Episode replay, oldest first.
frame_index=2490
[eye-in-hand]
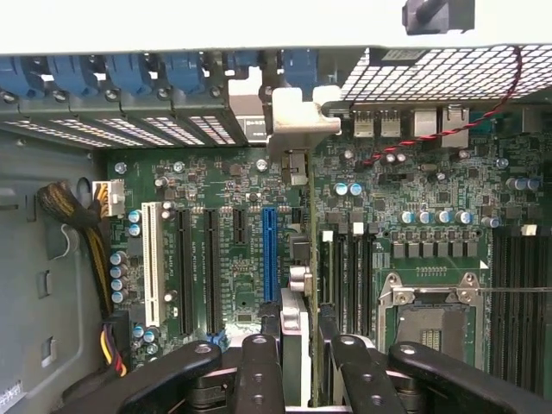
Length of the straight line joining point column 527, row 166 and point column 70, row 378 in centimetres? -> 33.6 cm
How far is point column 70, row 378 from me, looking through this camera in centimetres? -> 20.8 cm
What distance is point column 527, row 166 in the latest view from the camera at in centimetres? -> 24.0 cm
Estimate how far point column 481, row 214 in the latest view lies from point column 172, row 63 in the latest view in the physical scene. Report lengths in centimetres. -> 22.7 cm
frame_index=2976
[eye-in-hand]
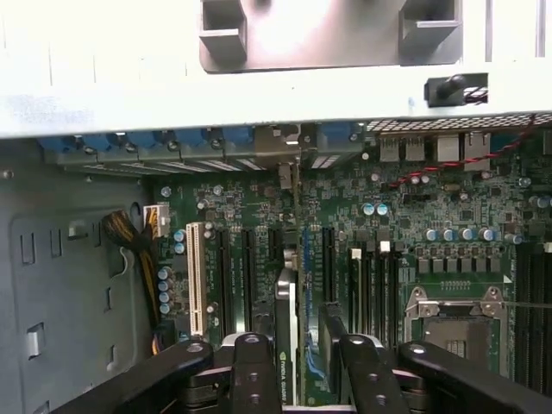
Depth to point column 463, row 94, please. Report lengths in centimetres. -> 10.7 cm
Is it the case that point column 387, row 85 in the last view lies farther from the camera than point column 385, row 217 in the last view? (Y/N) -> N
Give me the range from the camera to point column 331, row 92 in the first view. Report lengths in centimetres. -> 12.8 cm
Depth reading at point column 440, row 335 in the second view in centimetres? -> 25.6 cm
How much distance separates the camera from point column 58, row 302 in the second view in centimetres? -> 17.0 cm
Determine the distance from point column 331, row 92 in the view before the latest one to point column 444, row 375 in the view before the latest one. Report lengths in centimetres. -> 10.0 cm
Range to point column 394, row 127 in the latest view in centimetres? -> 20.9 cm
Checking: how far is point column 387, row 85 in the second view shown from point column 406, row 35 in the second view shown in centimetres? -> 16.9 cm
